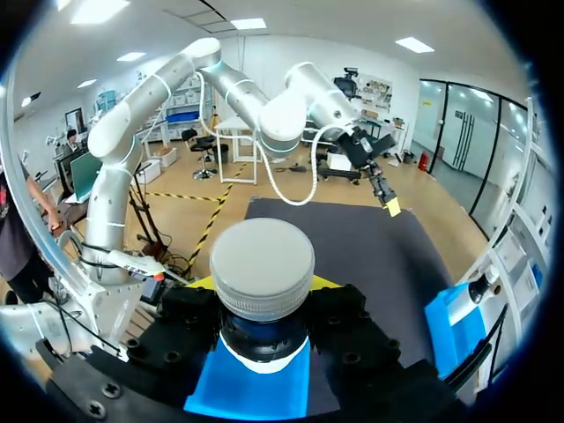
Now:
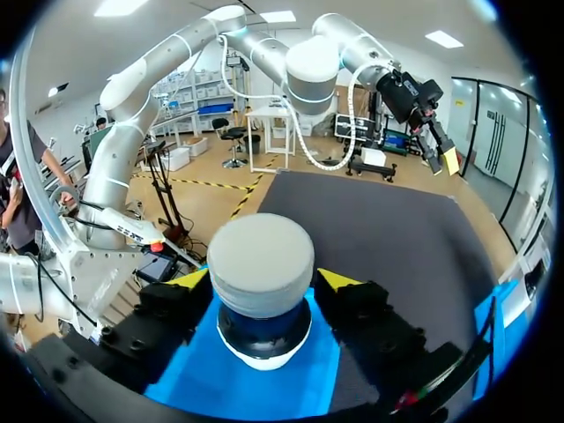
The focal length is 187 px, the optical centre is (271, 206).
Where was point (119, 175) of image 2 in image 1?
[116, 218]
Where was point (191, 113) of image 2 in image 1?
[160, 123]
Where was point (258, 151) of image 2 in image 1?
[227, 160]
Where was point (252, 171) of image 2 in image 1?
[222, 181]
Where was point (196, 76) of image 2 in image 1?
hidden
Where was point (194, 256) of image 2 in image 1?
[176, 270]
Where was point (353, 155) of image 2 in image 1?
[320, 160]
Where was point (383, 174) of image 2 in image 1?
[349, 178]
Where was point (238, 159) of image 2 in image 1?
[208, 170]
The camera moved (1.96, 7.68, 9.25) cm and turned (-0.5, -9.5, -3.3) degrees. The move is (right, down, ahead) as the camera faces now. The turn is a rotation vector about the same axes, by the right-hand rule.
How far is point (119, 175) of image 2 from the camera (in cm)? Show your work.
Same point in image 1: (116, 218)
Lens distortion: too large to triangulate
Estimated depth ≈ 31.8 cm
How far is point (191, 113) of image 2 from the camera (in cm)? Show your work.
Same point in image 1: (160, 123)
Lens distortion: too large to triangulate
Estimated depth ≈ 272.4 cm
